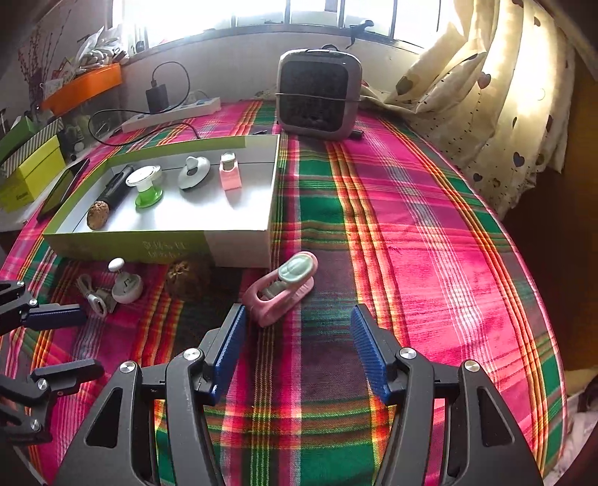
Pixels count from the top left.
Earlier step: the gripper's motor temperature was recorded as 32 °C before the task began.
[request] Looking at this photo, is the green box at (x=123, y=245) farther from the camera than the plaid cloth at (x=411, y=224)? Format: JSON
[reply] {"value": false}
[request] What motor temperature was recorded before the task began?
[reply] The recorded motor temperature was 32 °C.
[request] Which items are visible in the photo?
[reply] Open box, walnuts, nail clipper, small stamps, power strip, curtain, gripper jaws
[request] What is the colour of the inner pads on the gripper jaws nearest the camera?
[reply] The inner pads of the gripper jaws are blue.
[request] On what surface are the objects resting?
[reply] A table with a plaid cloth
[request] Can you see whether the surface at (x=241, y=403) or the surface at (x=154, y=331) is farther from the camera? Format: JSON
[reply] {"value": "surface at (x=154, y=331)"}
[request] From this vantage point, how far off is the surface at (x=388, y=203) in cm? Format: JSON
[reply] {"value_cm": 20.8}
